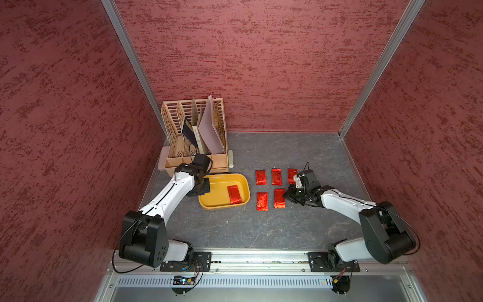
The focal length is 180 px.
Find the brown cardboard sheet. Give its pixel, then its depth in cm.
(194, 109), 101.3 cm
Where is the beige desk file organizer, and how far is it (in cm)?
(194, 128), 84.1 cm
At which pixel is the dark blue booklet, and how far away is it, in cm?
(187, 131), 99.9 cm
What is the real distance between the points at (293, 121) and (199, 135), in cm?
64.5
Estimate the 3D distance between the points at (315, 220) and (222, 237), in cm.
44.6
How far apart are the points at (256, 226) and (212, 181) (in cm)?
30.2
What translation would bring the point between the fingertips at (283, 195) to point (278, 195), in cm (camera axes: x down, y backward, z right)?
0.2, -1.2, -2.2
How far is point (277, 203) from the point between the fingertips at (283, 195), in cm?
5.0
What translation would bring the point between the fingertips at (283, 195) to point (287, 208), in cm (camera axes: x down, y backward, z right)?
6.1, 0.2, 2.0
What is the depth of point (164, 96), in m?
1.054
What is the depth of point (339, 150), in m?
1.147
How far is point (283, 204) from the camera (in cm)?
89.1
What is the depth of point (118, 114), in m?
0.793
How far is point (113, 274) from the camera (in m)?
0.730
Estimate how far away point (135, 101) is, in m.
0.918
